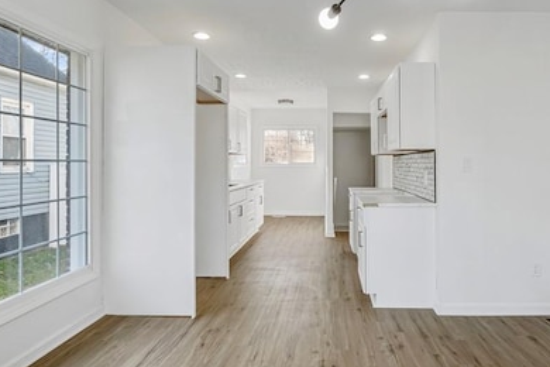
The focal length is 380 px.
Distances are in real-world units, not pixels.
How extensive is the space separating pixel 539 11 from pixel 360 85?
11.3ft

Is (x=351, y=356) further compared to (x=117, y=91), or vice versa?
(x=117, y=91)

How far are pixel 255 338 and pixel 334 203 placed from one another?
4.98 meters

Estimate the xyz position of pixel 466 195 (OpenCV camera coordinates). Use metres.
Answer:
(1.66, 0.10, 3.11)

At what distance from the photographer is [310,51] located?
4376 mm

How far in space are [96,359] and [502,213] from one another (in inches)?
128

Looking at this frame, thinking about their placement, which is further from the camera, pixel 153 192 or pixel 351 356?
pixel 153 192

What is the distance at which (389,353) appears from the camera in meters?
2.59

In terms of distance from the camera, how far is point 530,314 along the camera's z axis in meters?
3.06

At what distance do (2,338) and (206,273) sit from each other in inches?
89.2

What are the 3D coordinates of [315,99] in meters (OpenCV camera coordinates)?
(0.86, -1.74, 7.66)

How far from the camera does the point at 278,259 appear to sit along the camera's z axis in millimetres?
5298

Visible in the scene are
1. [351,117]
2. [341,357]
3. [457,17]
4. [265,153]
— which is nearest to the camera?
[341,357]

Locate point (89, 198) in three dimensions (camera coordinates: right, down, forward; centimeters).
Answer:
(-147, 11, 330)

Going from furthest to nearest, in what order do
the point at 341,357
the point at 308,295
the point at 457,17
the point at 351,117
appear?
the point at 351,117
the point at 308,295
the point at 457,17
the point at 341,357

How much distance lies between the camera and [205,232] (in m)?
4.56

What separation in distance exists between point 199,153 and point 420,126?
247cm

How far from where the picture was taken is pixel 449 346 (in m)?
2.64

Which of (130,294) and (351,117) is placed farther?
(351,117)

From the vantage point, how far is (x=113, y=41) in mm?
3474

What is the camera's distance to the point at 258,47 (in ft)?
14.0

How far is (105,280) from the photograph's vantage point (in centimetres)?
350

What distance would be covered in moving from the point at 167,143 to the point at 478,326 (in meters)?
2.96
